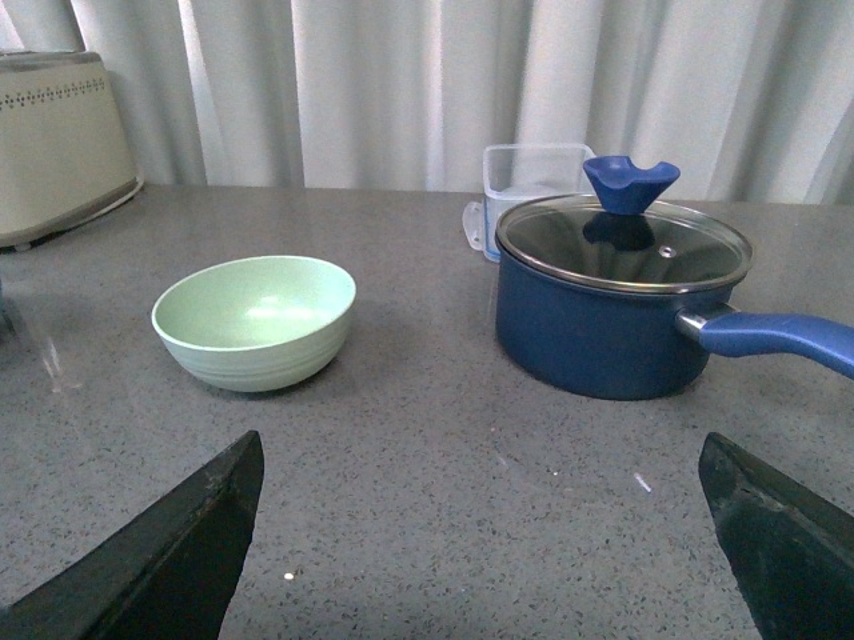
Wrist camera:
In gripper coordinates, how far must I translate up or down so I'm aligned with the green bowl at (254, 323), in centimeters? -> Move 13.8 cm down.
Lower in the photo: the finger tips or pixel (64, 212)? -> In the photo, the finger tips appear lower than pixel (64, 212).
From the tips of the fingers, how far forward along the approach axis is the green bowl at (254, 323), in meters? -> 0.287 m ahead.
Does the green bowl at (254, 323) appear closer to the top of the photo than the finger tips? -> Yes.
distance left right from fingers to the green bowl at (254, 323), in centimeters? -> Estimate: 14.6 cm left.
